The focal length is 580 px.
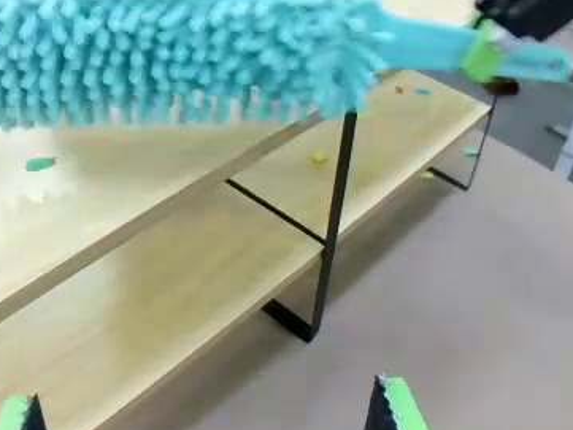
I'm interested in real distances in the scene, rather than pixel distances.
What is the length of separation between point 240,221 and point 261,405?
0.205 m

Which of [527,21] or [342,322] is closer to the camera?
[527,21]

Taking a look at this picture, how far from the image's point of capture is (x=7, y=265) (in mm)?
295

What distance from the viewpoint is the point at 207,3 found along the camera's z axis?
298 millimetres

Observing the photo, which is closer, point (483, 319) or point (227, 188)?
point (227, 188)

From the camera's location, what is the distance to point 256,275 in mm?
543

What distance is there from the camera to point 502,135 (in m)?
2.501

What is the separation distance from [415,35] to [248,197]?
12.96 inches

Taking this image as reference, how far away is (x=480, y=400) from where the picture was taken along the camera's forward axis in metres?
0.638

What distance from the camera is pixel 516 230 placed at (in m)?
0.864

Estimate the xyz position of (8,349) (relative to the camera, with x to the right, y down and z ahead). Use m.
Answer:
(-0.241, 0.117, 0.452)

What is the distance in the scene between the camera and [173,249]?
0.559 meters

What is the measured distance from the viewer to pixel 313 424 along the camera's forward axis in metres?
0.602

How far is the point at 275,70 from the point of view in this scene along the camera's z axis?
31.4cm

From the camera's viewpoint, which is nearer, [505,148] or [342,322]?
[342,322]

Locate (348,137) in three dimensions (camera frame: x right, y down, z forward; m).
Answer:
(0.053, -0.066, 0.484)

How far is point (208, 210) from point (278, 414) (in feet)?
0.776

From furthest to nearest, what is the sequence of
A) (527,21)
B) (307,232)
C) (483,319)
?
(483,319) → (307,232) → (527,21)

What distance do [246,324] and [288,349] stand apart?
0.061 m

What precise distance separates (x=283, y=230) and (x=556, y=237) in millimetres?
514

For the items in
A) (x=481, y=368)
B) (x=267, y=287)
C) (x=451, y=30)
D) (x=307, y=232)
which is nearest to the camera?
(x=451, y=30)

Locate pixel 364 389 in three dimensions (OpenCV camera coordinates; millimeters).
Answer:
(93, 199, 641)

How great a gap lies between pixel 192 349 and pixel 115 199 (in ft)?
0.604
